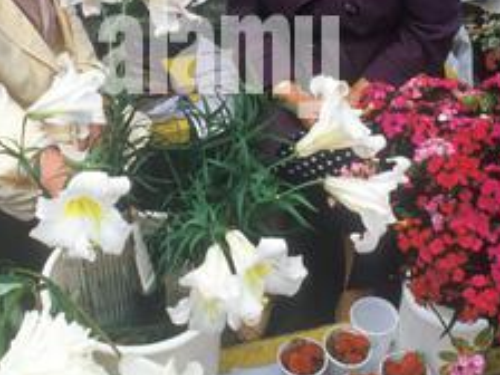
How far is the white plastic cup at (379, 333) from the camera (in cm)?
183.6
